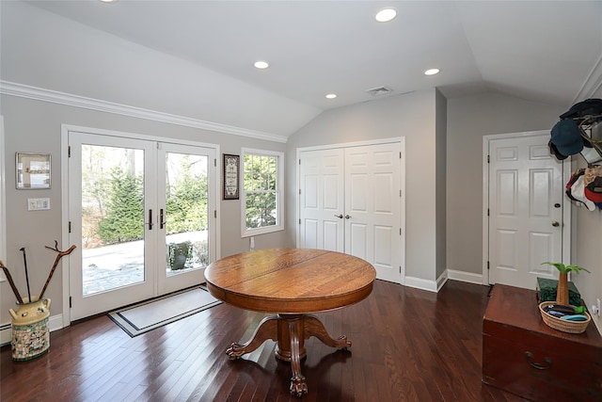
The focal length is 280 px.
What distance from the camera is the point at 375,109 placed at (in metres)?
4.18

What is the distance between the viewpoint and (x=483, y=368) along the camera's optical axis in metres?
2.00

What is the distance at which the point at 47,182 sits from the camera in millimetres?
2699

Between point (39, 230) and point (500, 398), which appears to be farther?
point (39, 230)

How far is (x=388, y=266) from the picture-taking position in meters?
4.16

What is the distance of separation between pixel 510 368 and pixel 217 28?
10.8 feet

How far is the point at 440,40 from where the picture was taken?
7.99 ft

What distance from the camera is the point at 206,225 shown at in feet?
13.5

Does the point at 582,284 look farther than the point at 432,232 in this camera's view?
No

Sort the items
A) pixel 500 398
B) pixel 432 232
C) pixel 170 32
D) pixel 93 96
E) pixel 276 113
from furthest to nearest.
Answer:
1. pixel 276 113
2. pixel 432 232
3. pixel 93 96
4. pixel 170 32
5. pixel 500 398

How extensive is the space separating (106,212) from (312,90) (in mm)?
2895

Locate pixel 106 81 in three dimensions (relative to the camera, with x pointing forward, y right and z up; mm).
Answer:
(2807, -1940, 1193)

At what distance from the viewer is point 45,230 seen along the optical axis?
2.71 meters

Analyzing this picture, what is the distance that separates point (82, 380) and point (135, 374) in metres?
0.36

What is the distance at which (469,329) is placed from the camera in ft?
9.06

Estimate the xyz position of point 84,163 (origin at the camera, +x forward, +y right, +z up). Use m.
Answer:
(2.96, -2.29, 0.40)

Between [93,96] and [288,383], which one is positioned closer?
[288,383]

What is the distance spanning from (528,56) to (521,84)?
88 cm

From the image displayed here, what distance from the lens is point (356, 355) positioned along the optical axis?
91.7 inches

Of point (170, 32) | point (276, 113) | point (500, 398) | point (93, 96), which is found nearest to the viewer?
point (500, 398)

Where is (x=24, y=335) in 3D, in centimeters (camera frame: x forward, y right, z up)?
(227, -223, -109)

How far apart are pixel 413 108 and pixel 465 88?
0.67 m

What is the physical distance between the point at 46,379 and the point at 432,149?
444 centimetres
